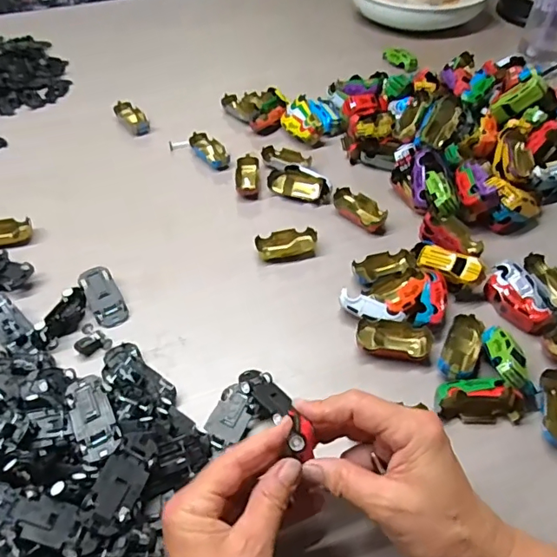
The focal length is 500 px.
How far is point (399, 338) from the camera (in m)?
0.43
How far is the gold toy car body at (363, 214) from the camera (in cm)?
55.9
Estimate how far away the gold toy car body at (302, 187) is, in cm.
58.6
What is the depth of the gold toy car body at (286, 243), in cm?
53.0
